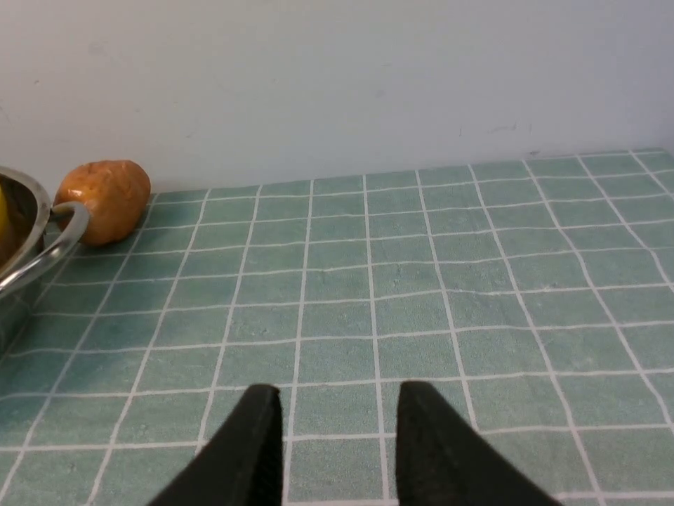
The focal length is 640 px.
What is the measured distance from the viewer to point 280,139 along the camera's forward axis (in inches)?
21.15

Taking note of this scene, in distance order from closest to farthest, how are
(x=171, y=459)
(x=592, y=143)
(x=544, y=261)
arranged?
(x=171, y=459) < (x=544, y=261) < (x=592, y=143)

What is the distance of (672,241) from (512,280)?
0.107 metres

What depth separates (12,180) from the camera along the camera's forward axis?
0.412 meters

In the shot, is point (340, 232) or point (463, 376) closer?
point (463, 376)

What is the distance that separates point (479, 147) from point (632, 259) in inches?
6.80

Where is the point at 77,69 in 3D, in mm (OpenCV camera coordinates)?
(-207, -146, 506)

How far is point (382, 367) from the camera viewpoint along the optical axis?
351 millimetres

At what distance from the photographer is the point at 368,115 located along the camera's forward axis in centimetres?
52.1

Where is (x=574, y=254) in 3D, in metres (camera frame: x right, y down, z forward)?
(0.153, 0.001, 0.419)

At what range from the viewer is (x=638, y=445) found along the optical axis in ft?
0.953

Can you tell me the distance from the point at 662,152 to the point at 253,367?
37.2 centimetres

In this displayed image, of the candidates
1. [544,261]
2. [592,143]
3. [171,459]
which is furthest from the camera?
[592,143]

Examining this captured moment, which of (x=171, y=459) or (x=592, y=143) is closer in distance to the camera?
(x=171, y=459)

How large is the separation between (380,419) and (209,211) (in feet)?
0.912

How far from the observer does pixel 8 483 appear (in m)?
0.306

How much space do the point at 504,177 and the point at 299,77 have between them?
7.15 inches

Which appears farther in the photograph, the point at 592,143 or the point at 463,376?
the point at 592,143

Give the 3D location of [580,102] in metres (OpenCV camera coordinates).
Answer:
(0.191, -0.118, 0.510)

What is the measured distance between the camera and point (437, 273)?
419 millimetres

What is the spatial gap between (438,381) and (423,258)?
11.9cm

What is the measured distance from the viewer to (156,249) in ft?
1.599

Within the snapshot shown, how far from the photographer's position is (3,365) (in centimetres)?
38.0
